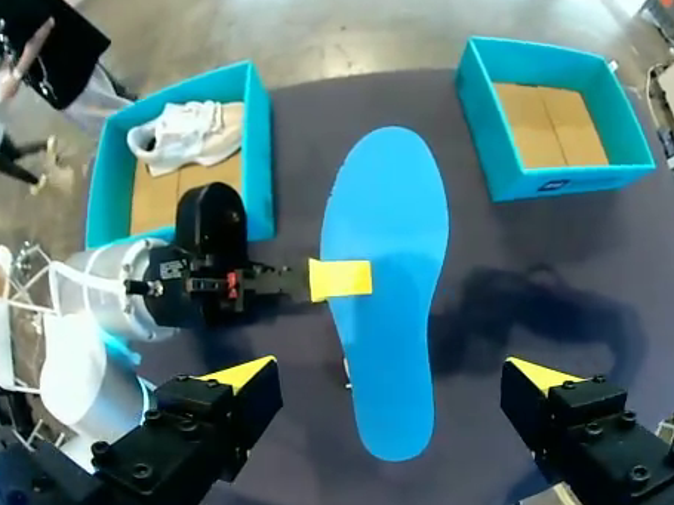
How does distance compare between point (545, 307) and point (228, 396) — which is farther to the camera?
point (545, 307)

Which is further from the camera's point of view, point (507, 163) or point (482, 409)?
point (482, 409)

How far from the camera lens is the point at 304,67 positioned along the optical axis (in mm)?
1555

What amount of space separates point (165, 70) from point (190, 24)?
504 millimetres

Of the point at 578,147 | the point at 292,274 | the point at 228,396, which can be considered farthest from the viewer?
the point at 578,147

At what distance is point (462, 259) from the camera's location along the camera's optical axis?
0.519m

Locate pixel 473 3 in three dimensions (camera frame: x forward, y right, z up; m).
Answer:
(1.570, 0.887, 1.832)

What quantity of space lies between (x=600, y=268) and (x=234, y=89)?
828mm

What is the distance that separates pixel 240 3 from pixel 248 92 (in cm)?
217.4

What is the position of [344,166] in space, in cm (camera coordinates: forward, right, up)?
(22.2, 0.4, 6.2)

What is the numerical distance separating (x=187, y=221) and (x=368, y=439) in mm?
212

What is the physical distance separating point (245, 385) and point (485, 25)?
2345mm

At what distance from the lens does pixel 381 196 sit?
8.37 inches

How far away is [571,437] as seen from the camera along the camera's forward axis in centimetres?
5.1

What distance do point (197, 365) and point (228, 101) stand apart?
515 mm

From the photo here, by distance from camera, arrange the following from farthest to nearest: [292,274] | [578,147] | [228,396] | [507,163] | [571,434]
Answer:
[578,147] → [507,163] → [292,274] → [228,396] → [571,434]

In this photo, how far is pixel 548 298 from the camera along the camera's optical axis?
0.487 metres

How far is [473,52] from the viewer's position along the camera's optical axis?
1.453 ft

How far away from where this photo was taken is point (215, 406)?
69 mm

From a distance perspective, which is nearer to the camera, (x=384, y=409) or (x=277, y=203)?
(x=384, y=409)

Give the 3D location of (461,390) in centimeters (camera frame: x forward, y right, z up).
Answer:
(48.1, 21.1, -24.7)

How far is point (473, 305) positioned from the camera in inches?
19.84

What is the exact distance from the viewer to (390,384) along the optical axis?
20.2 centimetres
